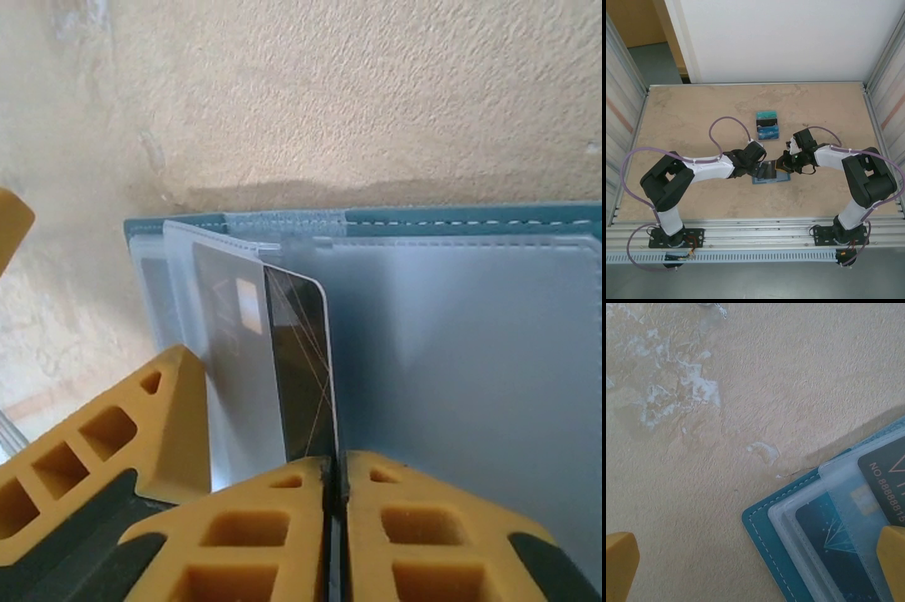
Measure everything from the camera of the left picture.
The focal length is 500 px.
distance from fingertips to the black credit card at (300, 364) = 2 cm.
